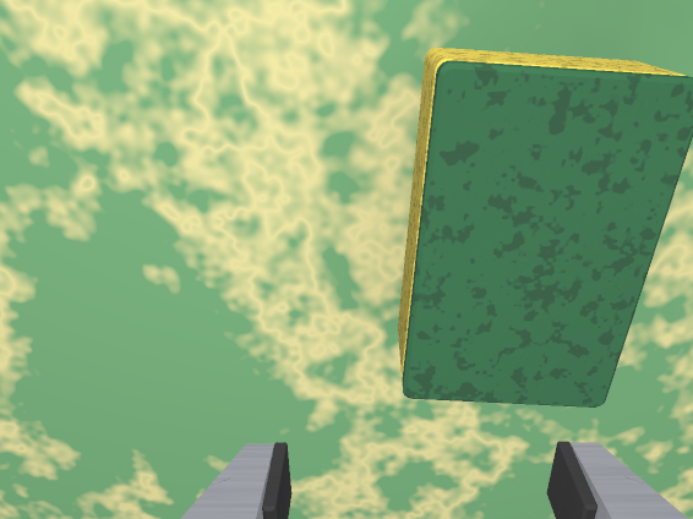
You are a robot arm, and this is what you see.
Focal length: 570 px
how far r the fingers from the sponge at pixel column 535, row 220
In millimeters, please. ~61 millimeters
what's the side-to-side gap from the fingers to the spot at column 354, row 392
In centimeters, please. left 1.4 centimeters
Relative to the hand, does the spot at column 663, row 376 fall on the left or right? right
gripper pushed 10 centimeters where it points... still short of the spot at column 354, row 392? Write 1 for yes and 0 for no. 0
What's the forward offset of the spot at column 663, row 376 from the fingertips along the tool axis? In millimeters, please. ~78 millimeters
